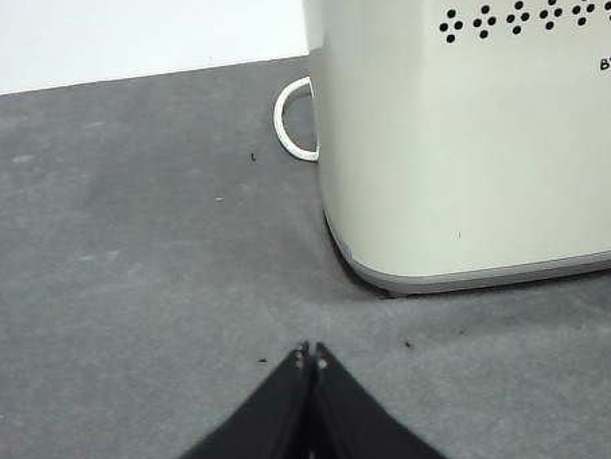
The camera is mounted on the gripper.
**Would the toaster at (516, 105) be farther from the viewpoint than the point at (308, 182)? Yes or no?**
No

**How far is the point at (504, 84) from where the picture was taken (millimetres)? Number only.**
259

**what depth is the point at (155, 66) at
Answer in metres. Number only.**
0.756

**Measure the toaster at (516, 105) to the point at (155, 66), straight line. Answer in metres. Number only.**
0.581

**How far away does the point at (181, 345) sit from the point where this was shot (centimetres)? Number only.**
32.7

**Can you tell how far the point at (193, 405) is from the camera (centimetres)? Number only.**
29.0

